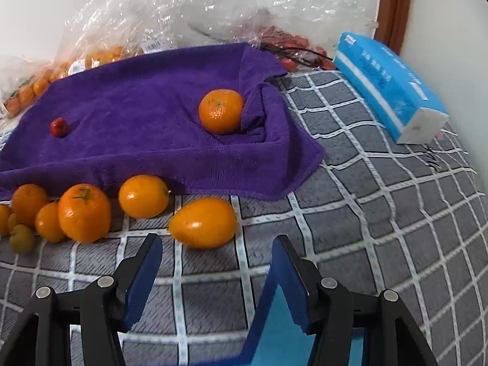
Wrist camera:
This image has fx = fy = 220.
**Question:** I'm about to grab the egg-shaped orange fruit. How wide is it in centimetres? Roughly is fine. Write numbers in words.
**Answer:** four centimetres

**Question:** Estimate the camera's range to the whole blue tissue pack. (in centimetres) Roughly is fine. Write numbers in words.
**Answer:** sixteen centimetres

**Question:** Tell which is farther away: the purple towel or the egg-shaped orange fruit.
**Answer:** the purple towel

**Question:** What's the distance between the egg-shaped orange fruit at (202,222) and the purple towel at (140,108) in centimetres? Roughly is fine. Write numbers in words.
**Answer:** eighteen centimetres

